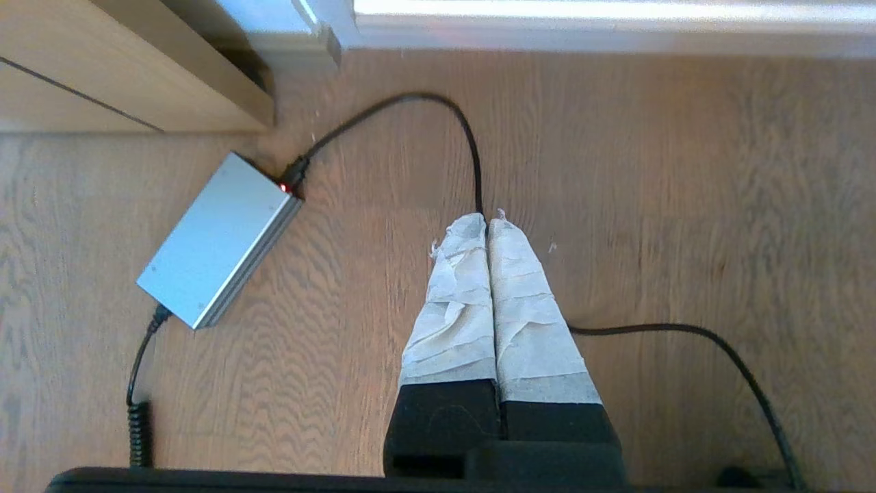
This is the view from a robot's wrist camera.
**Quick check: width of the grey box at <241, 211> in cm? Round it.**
11 cm

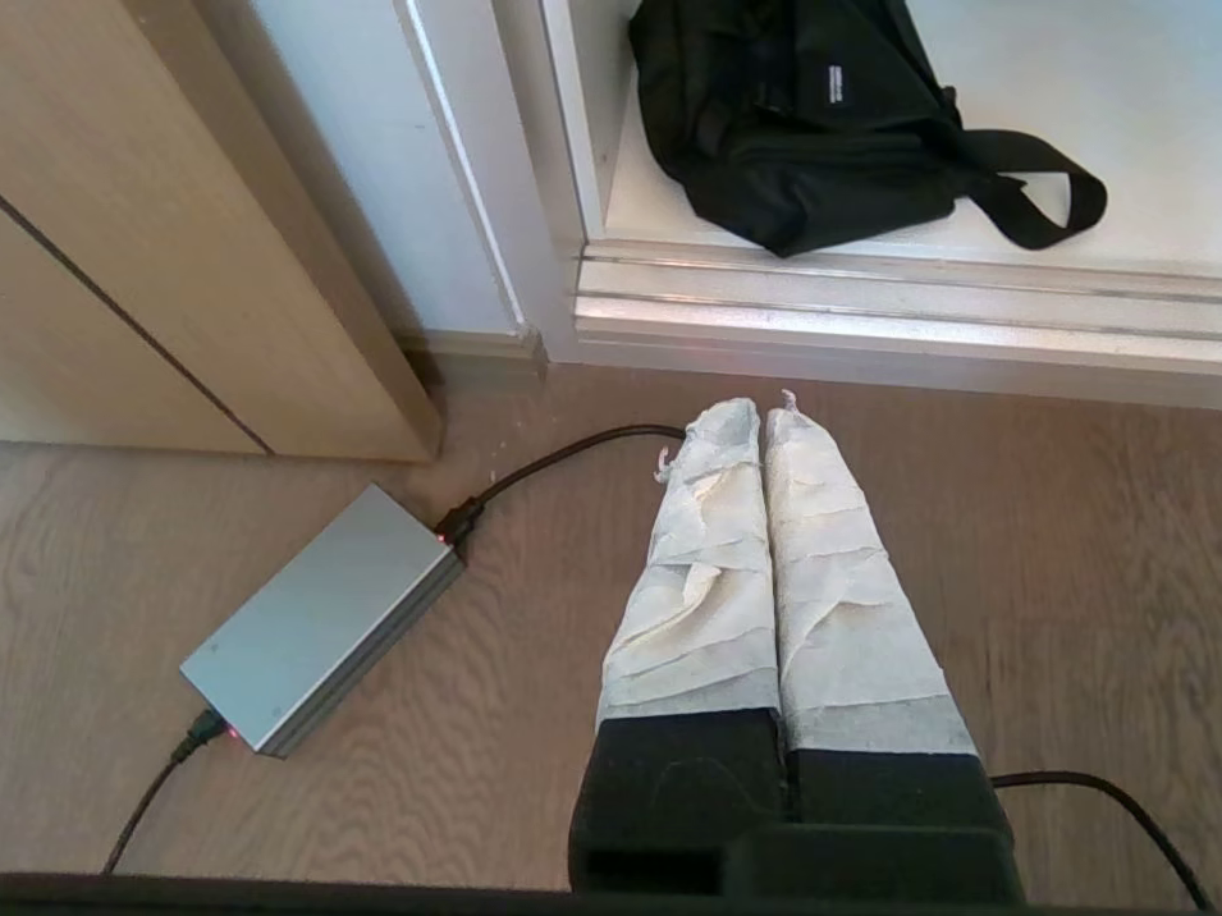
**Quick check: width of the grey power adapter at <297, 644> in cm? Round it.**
11 cm

